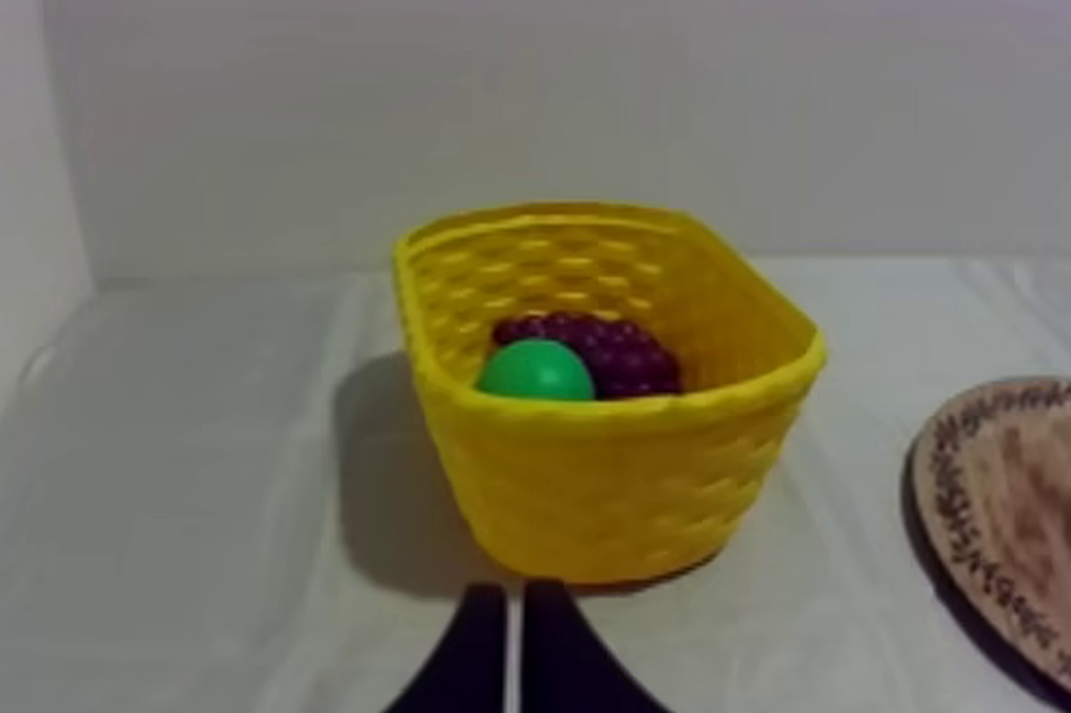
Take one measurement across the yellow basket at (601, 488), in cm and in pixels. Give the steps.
Physical size: about 17.7 cm
Edges: (423, 410), (822, 366)
Size in the image = sqrt((822 - 423)^2 + (410 - 366)^2) = 401 px
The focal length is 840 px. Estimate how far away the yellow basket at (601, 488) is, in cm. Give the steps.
Distance = focal length * physical size / size in the image = 840 * 17.7 / 401 = 37.1 cm
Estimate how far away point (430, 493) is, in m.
0.465
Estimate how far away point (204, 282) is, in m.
0.741
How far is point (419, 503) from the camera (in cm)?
45.8
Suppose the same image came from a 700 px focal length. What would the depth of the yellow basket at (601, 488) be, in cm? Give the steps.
Distance = focal length * physical size / size in the image = 700 * 17.7 / 401 = 30.9 cm
